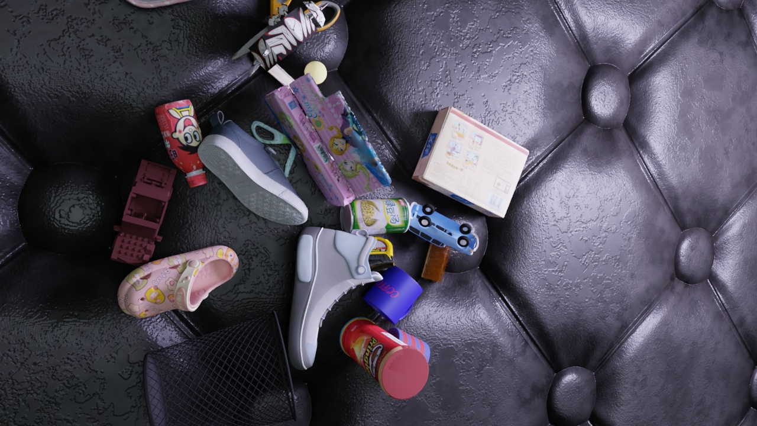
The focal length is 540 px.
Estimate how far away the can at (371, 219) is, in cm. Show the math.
Opposite edges: (340, 218), (410, 215)
True size across the line of sight ≈ 13.2 cm
Size in pixels = √((410 - 340)² + (218 - 215)²) = 70 px
Depth = focal length · true size / size in pixels = 540 · 13.2 / 70 = 101.8 cm
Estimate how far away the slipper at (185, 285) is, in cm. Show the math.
Opposite edges: (117, 298), (238, 268)
True size across the line of sight ≈ 20.2 cm
Size in pixels = √((238 - 117)² + (298 - 268)²) = 125 px
Depth = focal length · true size / size in pixels = 540 · 20.2 / 125 = 87.3 cm
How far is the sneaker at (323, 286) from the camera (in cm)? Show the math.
Opposite edges: (320, 227), (306, 369)
True size across the line of sight ≈ 25.5 cm
Size in pixels = √((320 - 306)² + (369 - 227)²) = 143 px
Depth = focal length · true size / size in pixels = 540 · 25.5 / 143 = 96.3 cm
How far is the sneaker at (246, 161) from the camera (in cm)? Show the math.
Opposite edges: (210, 119), (307, 218)
True size across the line of sight ≈ 23.8 cm
Size in pixels = √((307 - 210)² + (218 - 119)²) = 139 px
Depth = focal length · true size / size in pixels = 540 · 23.8 / 139 = 92.5 cm
